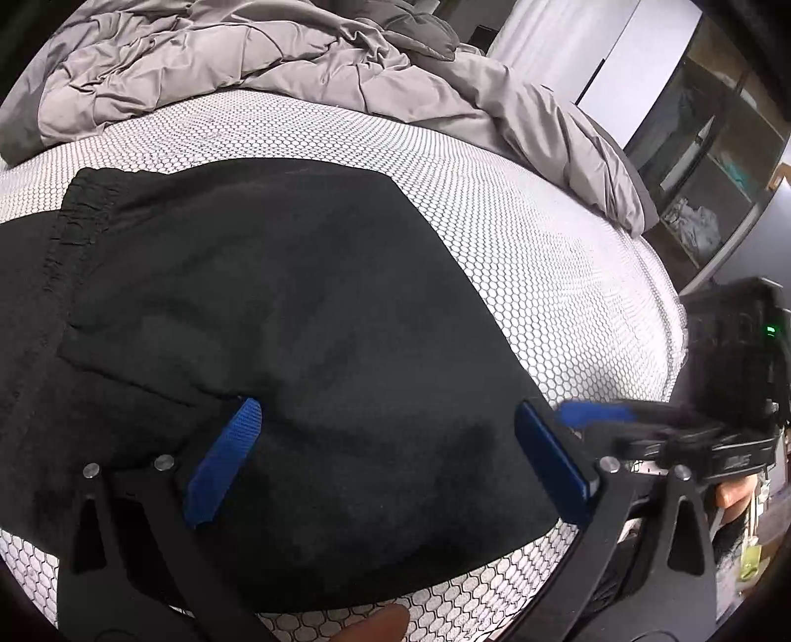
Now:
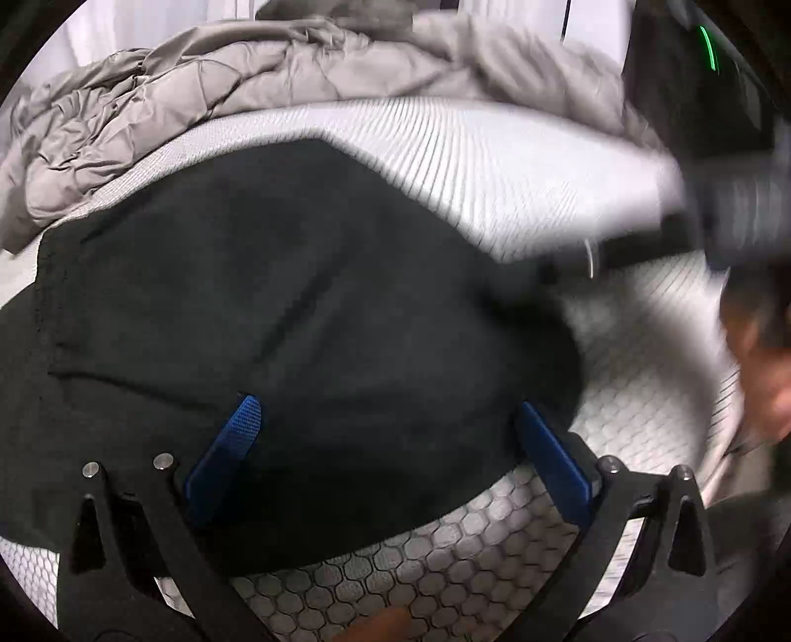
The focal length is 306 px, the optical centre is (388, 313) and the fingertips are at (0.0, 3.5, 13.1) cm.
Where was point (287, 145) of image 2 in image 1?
[346, 171]
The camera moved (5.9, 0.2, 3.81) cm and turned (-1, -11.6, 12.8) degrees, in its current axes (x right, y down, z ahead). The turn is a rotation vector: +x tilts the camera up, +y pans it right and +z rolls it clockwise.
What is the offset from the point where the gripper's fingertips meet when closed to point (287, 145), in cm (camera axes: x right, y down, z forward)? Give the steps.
In image 1: (346, 171)
Lens distortion: too large to triangulate
Depth by eye ≈ 23.6 cm
Right of the camera ≈ -9.1 cm
Down from the camera ≈ -15.2 cm
Offset = (right, down, depth) - fingertips = (-9.1, -15.2, 23.6) - (0.0, 3.5, 13.1) = (-9.1, -18.7, 10.5) cm
Between the fingers? no
